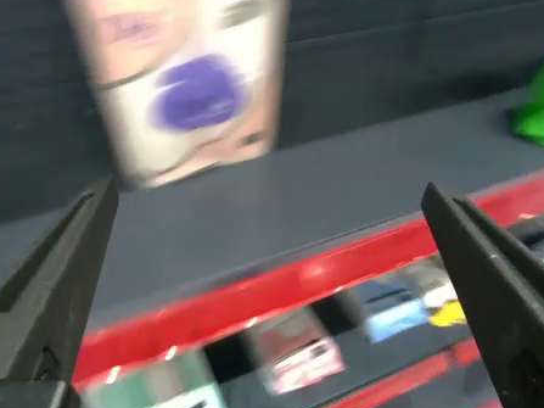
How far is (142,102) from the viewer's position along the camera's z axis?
0.339 meters

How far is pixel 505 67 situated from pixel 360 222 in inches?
17.16

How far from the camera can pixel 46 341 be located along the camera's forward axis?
0.080 m

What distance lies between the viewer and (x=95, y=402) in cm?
55.1

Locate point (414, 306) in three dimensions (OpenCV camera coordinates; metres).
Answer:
(0.248, 0.179, 0.730)

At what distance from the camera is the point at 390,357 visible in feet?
2.309

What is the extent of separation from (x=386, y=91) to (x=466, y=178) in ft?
0.644

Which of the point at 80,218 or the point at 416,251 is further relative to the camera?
the point at 416,251

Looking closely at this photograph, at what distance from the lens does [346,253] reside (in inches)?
13.56

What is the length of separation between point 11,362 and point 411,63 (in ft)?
2.065

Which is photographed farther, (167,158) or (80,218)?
(167,158)

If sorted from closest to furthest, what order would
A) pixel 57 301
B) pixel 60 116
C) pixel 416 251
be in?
pixel 57 301, pixel 416 251, pixel 60 116

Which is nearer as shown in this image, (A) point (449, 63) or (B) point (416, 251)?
(B) point (416, 251)

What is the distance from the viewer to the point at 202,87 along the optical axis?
351 mm

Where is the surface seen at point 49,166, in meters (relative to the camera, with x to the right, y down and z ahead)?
(-0.245, -0.042, 0.435)

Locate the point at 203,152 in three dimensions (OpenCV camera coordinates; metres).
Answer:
(-0.067, -0.051, 0.403)

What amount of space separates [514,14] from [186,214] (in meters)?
0.647

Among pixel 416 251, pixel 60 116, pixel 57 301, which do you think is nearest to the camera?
pixel 57 301

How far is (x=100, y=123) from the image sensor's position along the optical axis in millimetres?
497

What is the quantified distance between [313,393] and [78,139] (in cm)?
51.5

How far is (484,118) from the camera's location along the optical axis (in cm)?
49.1

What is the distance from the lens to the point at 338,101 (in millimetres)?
539

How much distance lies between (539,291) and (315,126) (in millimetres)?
423
